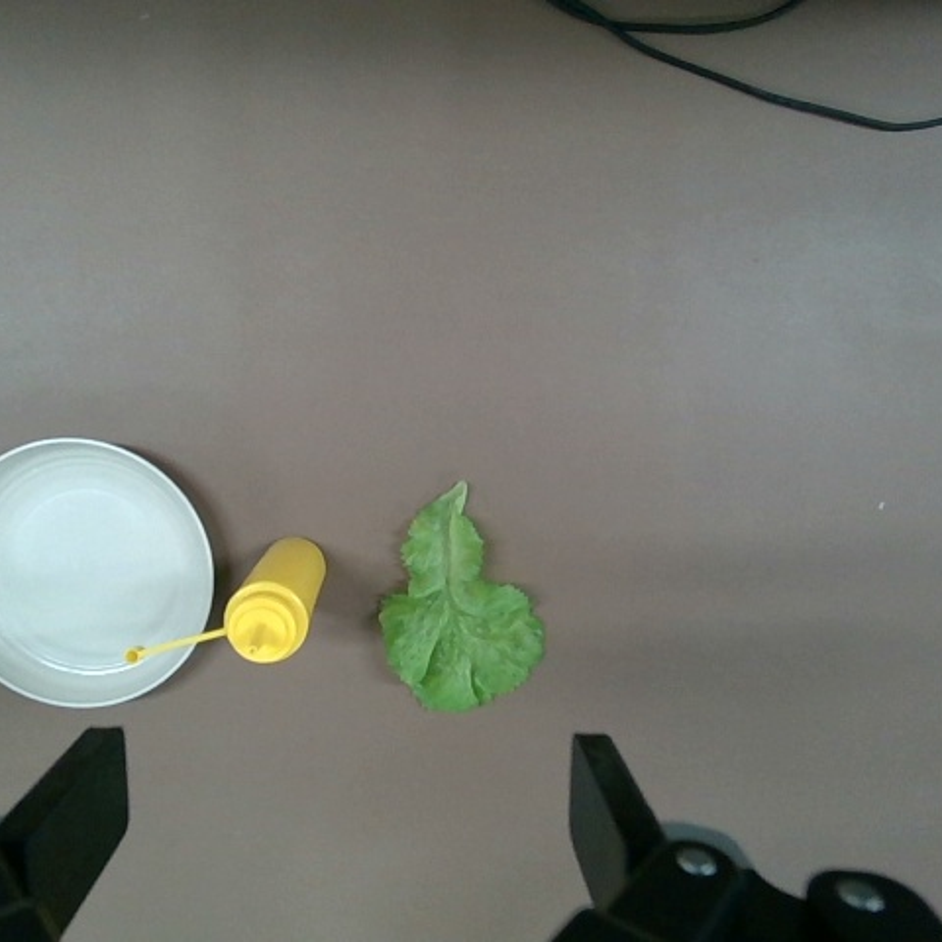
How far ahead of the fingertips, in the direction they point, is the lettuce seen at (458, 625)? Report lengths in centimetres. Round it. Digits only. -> 39
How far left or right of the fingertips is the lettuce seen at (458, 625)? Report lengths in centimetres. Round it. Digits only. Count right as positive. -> 5
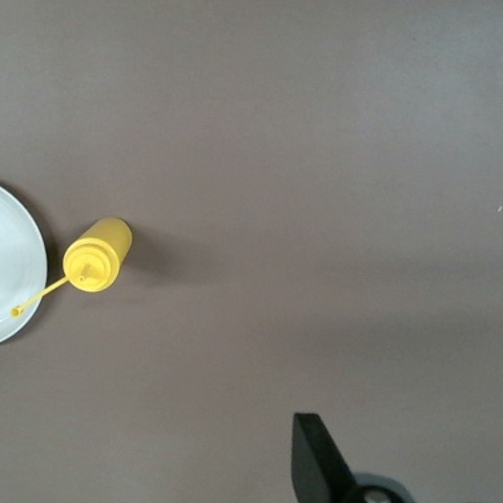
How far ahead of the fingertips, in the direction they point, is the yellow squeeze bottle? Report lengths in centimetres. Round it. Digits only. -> 27
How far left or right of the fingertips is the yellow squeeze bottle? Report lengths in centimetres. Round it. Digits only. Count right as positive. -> -5
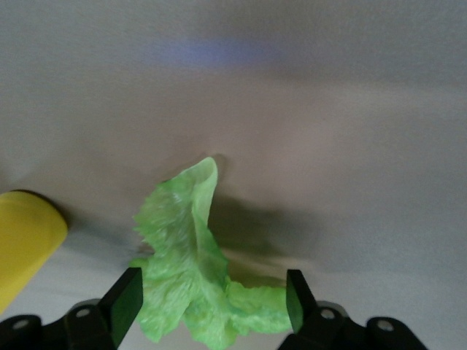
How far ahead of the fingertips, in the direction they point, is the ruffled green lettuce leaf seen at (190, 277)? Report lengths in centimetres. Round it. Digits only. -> 1
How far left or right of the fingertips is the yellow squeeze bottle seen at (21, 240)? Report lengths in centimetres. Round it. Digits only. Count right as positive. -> -11
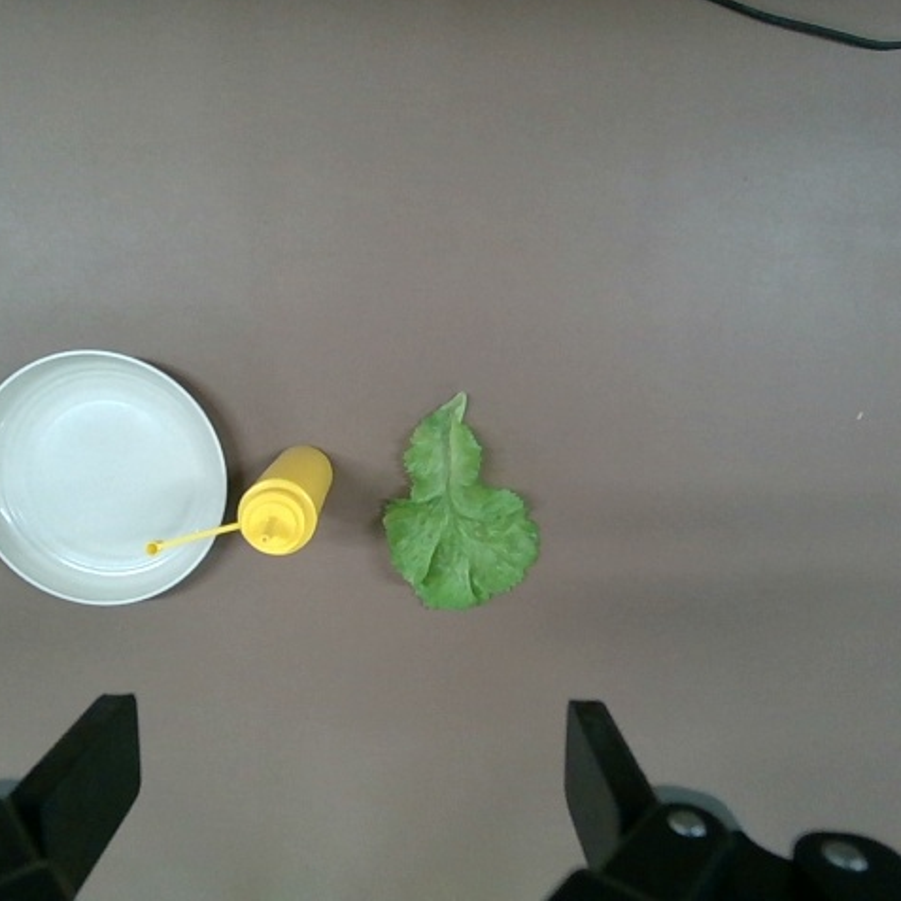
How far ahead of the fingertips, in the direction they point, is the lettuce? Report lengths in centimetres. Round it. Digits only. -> 40
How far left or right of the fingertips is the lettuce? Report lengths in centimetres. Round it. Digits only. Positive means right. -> 6
